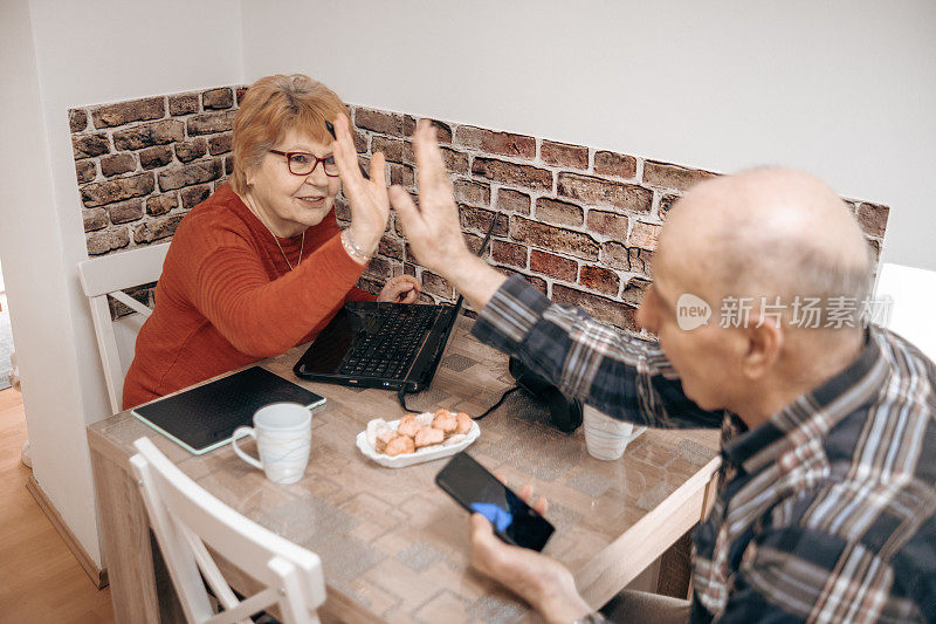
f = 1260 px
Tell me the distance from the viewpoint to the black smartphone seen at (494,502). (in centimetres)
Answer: About 164.4 centimetres.
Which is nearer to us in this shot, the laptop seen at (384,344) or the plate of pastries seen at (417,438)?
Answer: The plate of pastries.
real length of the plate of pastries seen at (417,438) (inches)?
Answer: About 7.0 inches.
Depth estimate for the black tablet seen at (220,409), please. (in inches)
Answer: About 75.7 inches.
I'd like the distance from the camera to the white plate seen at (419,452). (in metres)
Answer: About 1.801 metres.
